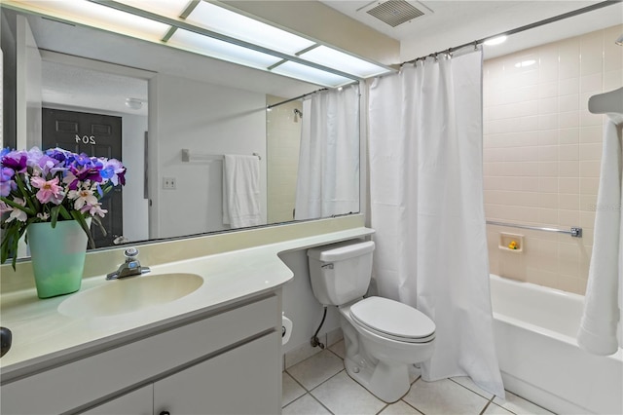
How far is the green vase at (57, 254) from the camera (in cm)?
96.8
